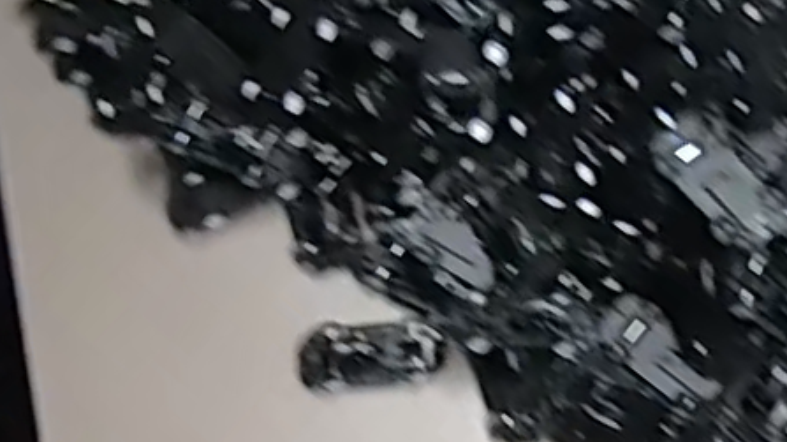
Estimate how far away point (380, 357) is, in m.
0.455
